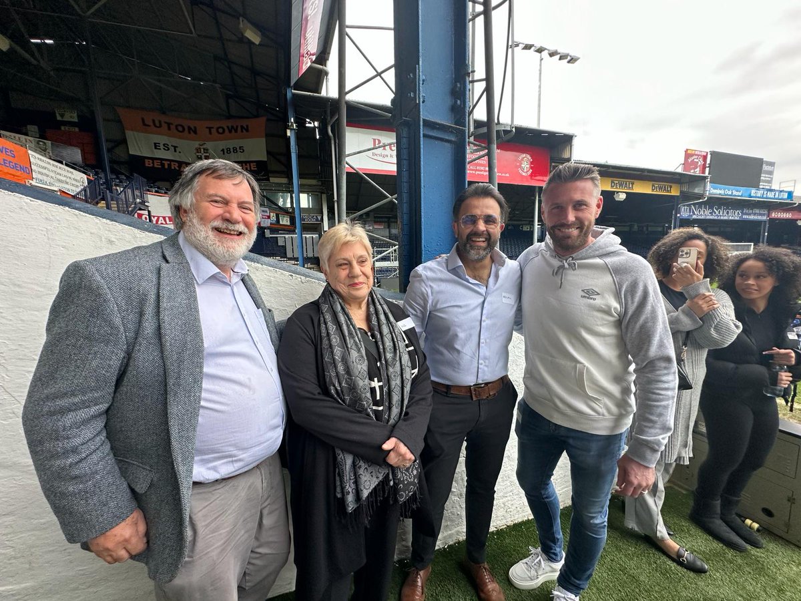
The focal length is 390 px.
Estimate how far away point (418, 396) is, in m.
1.31
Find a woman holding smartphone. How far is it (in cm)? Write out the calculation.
Location: (697, 336)
Edges: (664, 552), (700, 230)
Span in pixels = √((700 - 664)² + (552 - 230)²) = 324 px
True span ≈ 142.5 cm
Distance = focal length · true span / span in pixels = 390 · 142.5 / 324 = 171.5 cm
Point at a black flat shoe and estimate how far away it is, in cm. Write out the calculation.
Location: (682, 558)
Edges: (645, 537), (708, 570)
Span in pixels = √((708 - 645)² + (570 - 537)²) = 71 px
True span ≈ 30.9 cm
Distance = focal length · true span / span in pixels = 390 · 30.9 / 71 = 169.7 cm
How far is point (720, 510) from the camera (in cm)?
195.4
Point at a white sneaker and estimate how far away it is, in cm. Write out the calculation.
Location: (534, 569)
Edges: (508, 578), (564, 559)
Span in pixels = √((564 - 508)² + (578 - 559)²) = 59 px
True span ≈ 24.5 cm
Distance = focal length · true span / span in pixels = 390 · 24.5 / 59 = 161.9 cm
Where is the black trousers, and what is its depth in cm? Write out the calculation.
Location: (477, 464)
Edges: (424, 566), (508, 382)
Span in pixels = √((508 - 424)² + (566 - 382)²) = 202 px
True span ≈ 78.4 cm
Distance = focal length · true span / span in pixels = 390 · 78.4 / 202 = 151.4 cm
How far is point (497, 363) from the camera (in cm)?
151.8
